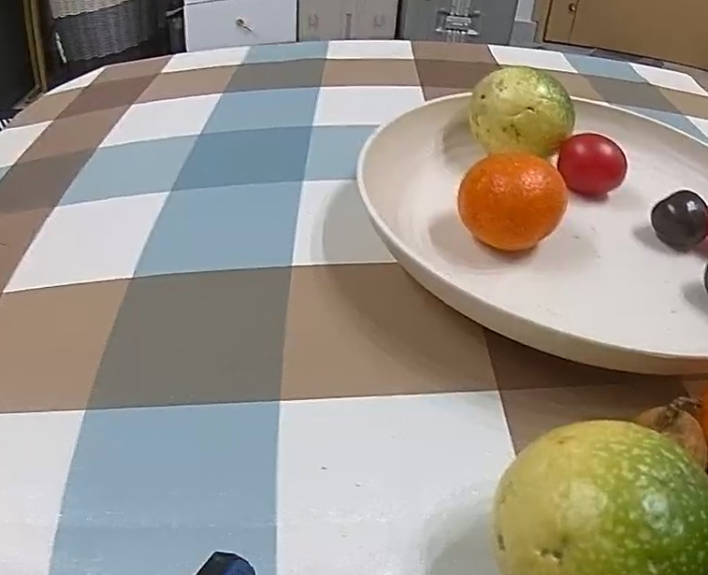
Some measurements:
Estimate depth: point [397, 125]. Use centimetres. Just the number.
25.2

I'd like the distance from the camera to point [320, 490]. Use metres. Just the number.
0.144

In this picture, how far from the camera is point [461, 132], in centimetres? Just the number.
27.8

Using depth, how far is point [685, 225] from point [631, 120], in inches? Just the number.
3.8

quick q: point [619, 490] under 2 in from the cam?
No.

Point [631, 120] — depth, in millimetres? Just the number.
279

